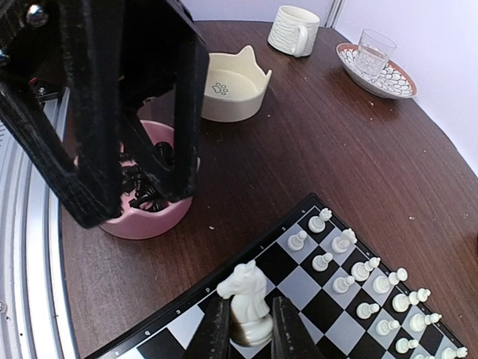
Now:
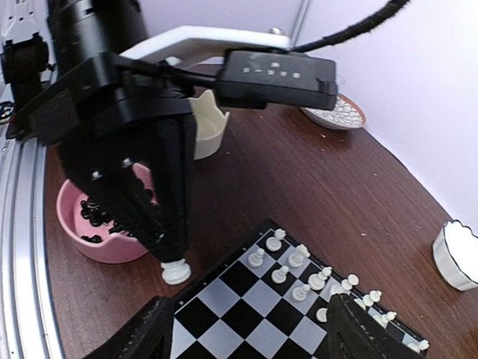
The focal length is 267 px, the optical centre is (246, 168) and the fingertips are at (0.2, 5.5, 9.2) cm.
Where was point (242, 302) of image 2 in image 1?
[277, 292]
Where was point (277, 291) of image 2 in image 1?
[317, 281]
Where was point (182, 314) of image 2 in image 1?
[207, 304]
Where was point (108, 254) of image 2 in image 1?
[127, 230]
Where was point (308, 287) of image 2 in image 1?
[353, 278]
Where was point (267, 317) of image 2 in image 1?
[303, 311]
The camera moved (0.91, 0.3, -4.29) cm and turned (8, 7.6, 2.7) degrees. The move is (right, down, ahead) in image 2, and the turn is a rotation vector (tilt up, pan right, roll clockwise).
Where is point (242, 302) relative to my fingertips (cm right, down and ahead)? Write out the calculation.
Same point in image 1: (277, 292)
Lens distortion: too large to triangulate
Estimated depth ≈ 24.2 cm
Right of the camera ≈ -0.3 cm
Down from the camera ≈ 13.3 cm
From the fingertips = (right, down, depth) - fingertips = (-0.3, 13.3, 24.2) - (0.2, 5.5, 9.2) = (-0.5, 7.8, 15.0) cm
Between the fingers? no
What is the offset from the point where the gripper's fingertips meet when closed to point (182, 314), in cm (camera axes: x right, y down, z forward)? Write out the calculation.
Same point in image 1: (207, 304)
Lens distortion: too large to triangulate
Estimated depth ≈ 21.8 cm
Right of the camera ≈ -6.0 cm
Down from the camera ≈ 13.6 cm
From the fingertips = (right, down, depth) - fingertips = (-6.0, 13.6, 21.8) - (0.2, 5.5, 9.2) = (-6.2, 8.1, 12.6) cm
Between the fingers? no
